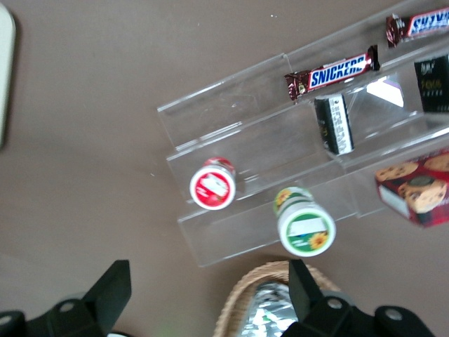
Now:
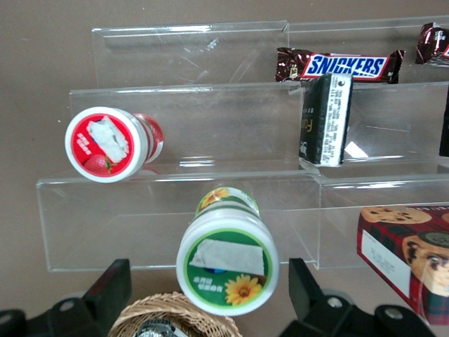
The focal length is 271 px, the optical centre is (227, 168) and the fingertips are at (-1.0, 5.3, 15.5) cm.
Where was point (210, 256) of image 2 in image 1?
[297, 229]
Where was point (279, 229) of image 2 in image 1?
[327, 201]
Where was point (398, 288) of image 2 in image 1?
[404, 215]
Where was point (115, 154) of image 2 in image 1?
[220, 191]
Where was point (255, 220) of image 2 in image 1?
[312, 204]
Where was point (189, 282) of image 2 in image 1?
[290, 244]
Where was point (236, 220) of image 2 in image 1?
[303, 209]
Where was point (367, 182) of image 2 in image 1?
[374, 155]
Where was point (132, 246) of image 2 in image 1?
[242, 239]
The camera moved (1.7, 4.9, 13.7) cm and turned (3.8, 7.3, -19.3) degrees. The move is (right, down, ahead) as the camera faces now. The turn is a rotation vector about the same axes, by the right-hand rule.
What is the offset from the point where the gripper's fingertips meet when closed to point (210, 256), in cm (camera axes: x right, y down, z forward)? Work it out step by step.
Same point in image 1: (297, 229)
Lens distortion: small
With the camera's turn undone = (297, 229) rotated by (-3.8, -7.3, 19.3) degrees = (236, 261)
Shift in x = 236 − 210 = 26 px
Pixels from centre = 236 − 227 = 9 px
Depth = (focal length × move right − pixels from centre × move ahead) ÷ shift = (271 × 1.7 − 9 × 13.7) ÷ 26 = (460.7 − 123.3) ÷ 26 = 337.4 ÷ 26 = 13.0 cm
Right of the camera = (x − centre x) × depth ÷ focal length = (210 − 227) × 13.0 ÷ 271 = -0.8 cm
Down from the camera = (y − centre y) × depth ÷ focal length = (256 − 168) × 13.0 ÷ 271 = 4.2 cm
Offset = (right, down, depth) − fingertips = (-0.8, 4.2, 13.0) − (-1.0, 5.3, 15.5) = (0.2, -1.1, -2.5) cm
Between the fingers? maybe
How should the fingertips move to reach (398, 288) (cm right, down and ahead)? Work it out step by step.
Same point in image 1: (404, 215)
Lens distortion: small
With the camera's turn undone = (404, 215) rotated by (-3.8, -7.3, 19.3) degrees = (335, 278)
Shift in x = 335 − 398 = -63 px
Pixels from centre = 335 − 227 = 108 px
Depth = (focal length × move right − pixels from centre × move ahead) ÷ shift = (271 × 1.7 − 108 × 13.7) ÷ (-63) = (460.7 − 1479.6) ÷ (-63) = -1018.9 ÷ (-63) = 16.2 cm
Right of the camera ≈ 10.4 cm
Down from the camera ≈ 7.3 cm
Offset = (right, down, depth) − fingertips = (10.4, 7.3, 16.2) − (-1.0, 5.3, 15.5) = (11.4, 2.0, 0.7) cm
Between the fingers? no
